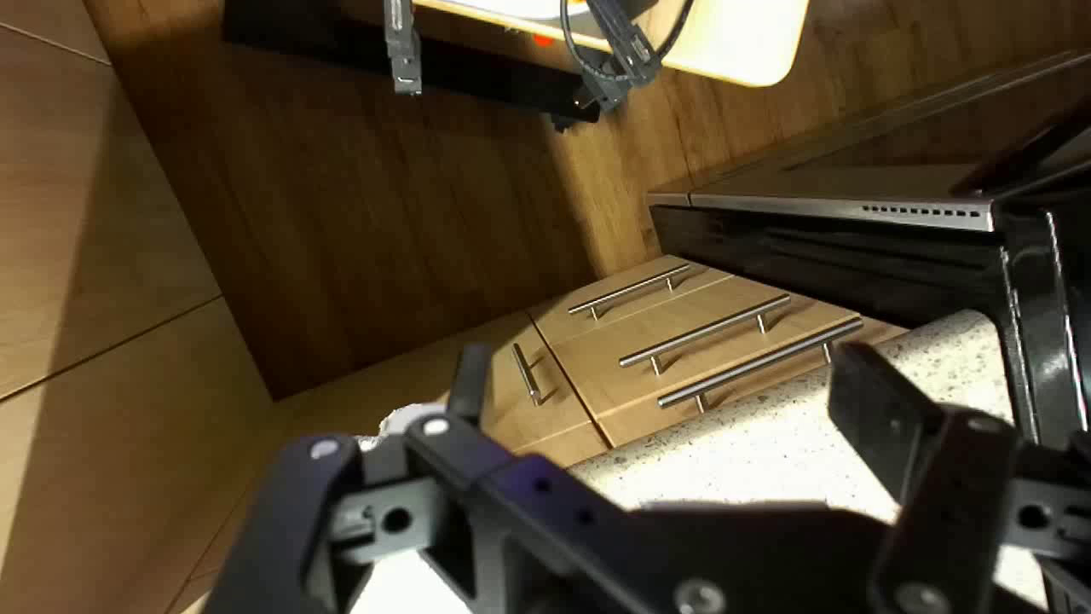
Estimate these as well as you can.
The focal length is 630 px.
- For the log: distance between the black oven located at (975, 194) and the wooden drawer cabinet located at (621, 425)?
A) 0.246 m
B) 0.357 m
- B
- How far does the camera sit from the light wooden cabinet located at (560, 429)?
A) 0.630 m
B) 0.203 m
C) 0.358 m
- A
